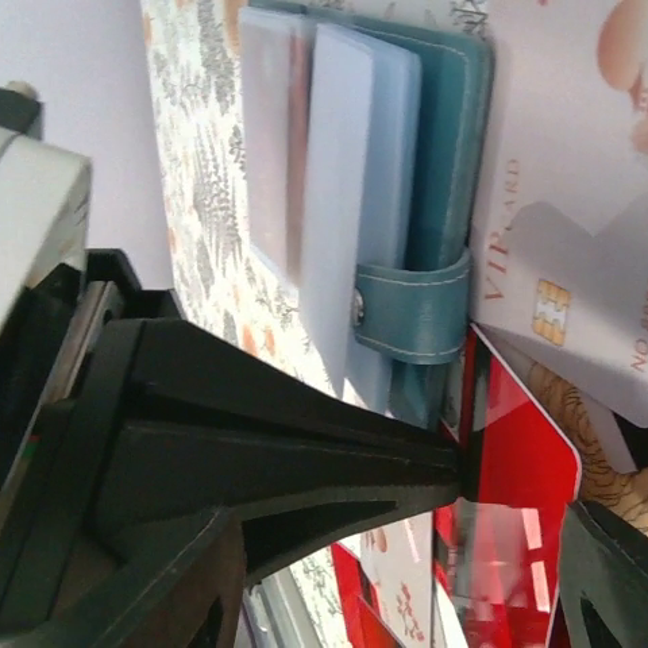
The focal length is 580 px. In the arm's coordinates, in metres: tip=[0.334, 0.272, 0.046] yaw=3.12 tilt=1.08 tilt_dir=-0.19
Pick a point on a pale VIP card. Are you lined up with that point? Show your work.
Pale VIP card: at (617, 70)
Going straight down, the gripper lands at: (574, 479)
Gap right in the image ≈ 0.002 m
Gap up in the image ≈ 0.071 m
Image right, in the arm's axes = (cos(yaw), sin(yaw)) = (cos(3.12), sin(3.12)) = (-1.000, 0.022)
Image up, in the arm's axes = (-sin(yaw), cos(yaw)) = (-0.022, -1.000)
Move = gap right · image right + gap up · image up = 0.002 · (-1.000, 0.022) + 0.071 · (-0.022, -1.000) = (-0.004, -0.071) m
Goal = tip + move = (0.334, 0.272) + (-0.004, -0.071) = (0.330, 0.201) m
Distance to move = √((-0.004)² + (-0.071)²) = 0.071 m
Lined up (within 0.02 m)? 0.071 ≥ 0.02, so no
